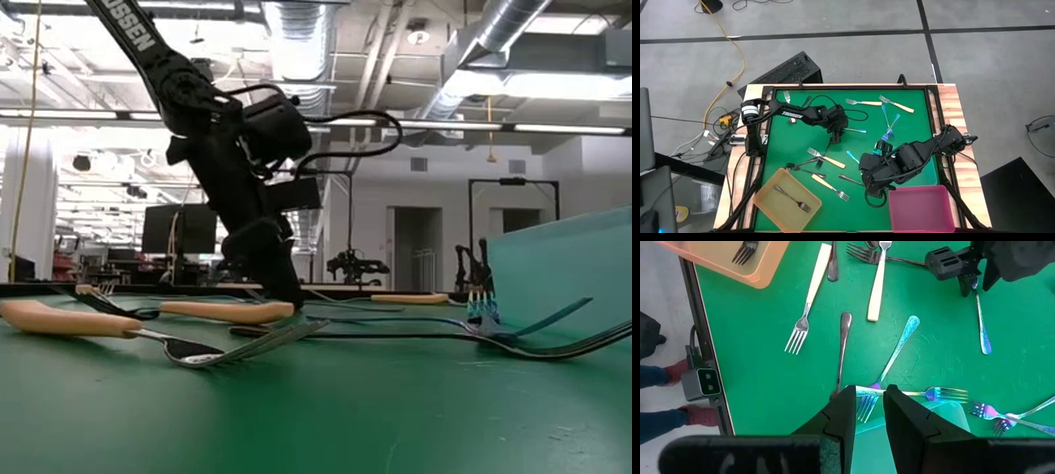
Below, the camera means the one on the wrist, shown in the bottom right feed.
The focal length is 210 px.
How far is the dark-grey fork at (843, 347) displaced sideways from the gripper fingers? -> left by 0.8 inches
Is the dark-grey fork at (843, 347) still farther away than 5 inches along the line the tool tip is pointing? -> yes
